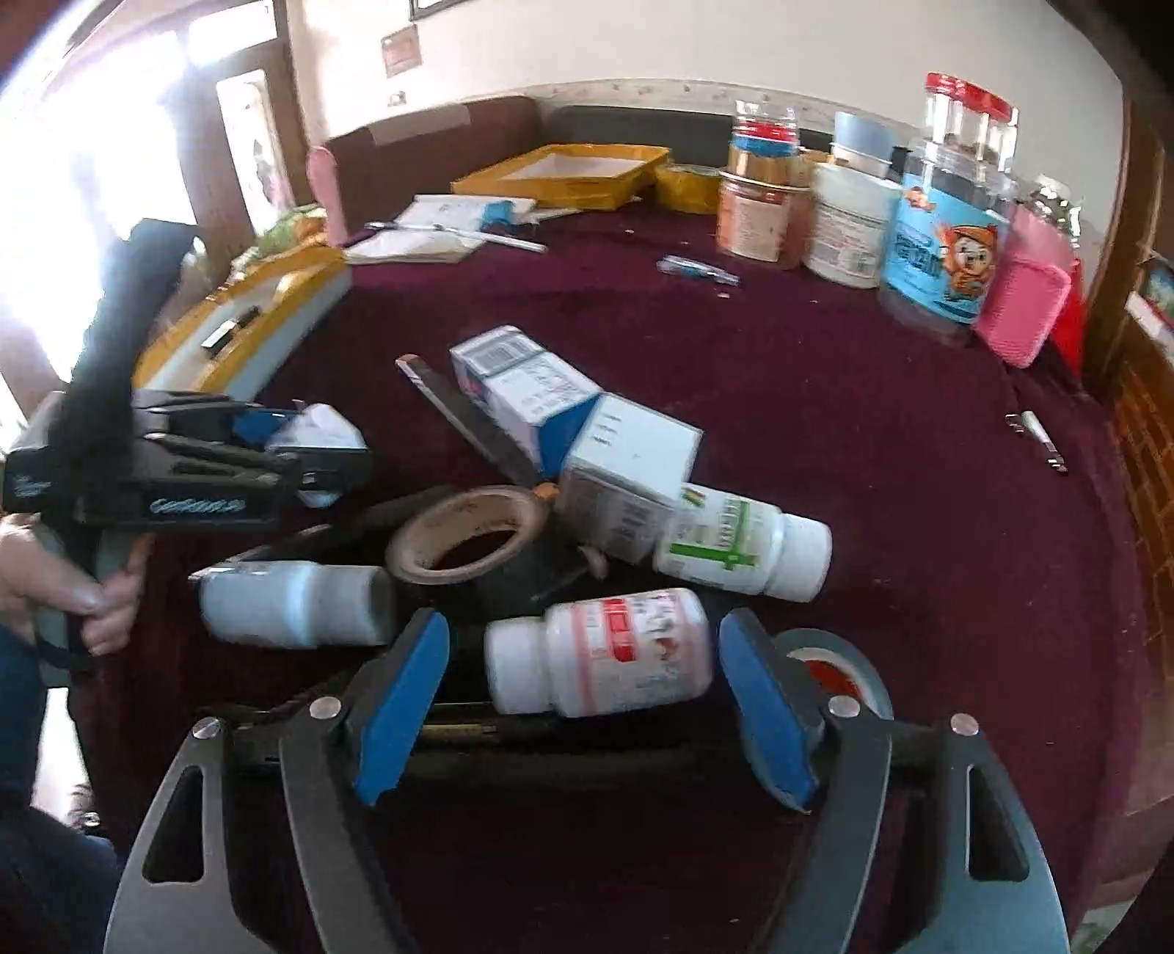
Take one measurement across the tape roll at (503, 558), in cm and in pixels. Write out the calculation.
Physical size ≈ 5.0 cm
Edge pixels: (422, 602), (549, 517)
Apparent size = √((549 − 422)² + (602 − 517)²) = 153 px
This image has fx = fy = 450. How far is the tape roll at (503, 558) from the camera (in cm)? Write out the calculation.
Distance from the camera = focal length × physical size / apparent size = 450 × 5.0 / 153 = 14.7 cm
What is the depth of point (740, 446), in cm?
20.7
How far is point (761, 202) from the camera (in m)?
0.302
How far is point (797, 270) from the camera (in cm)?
34.4
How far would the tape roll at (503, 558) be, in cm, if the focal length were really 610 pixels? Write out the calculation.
Distance from the camera = focal length × physical size / apparent size = 610 × 5.0 / 153 = 19.9 cm
